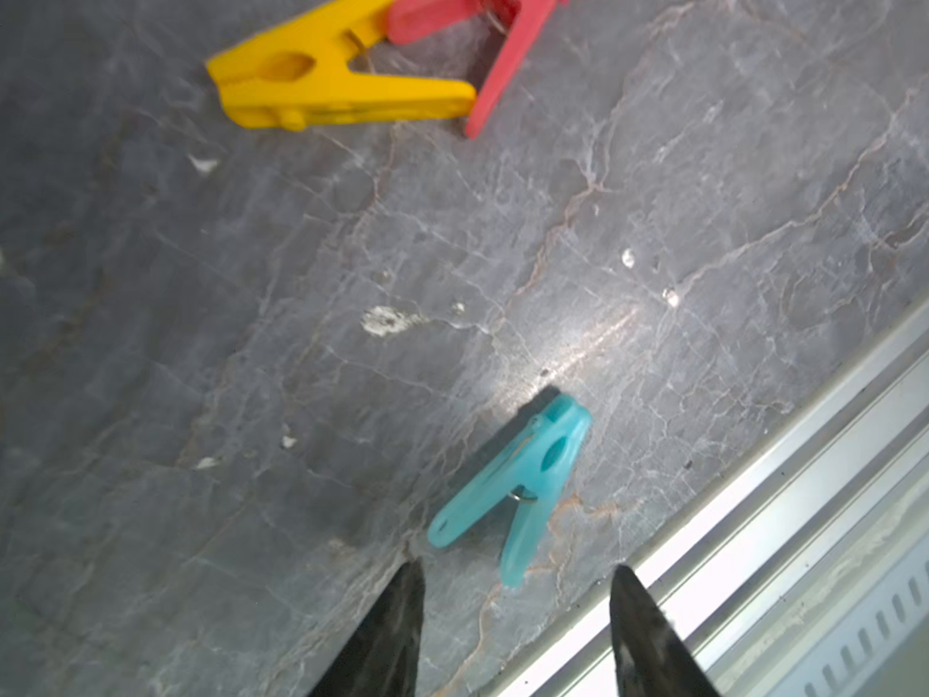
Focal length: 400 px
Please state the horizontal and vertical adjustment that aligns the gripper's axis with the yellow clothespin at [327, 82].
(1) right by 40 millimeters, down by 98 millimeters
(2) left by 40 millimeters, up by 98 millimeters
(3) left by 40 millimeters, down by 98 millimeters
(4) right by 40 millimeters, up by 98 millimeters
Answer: 2
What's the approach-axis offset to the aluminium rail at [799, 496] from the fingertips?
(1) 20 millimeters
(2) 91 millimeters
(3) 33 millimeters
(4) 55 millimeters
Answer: 4
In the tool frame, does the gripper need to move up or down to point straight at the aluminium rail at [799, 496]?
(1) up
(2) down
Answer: 2
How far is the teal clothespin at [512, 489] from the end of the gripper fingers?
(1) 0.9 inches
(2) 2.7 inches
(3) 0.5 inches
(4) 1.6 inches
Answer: 1
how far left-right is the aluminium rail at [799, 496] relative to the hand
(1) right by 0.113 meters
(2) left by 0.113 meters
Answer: 1
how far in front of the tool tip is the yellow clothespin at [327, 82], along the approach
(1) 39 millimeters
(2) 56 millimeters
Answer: 1
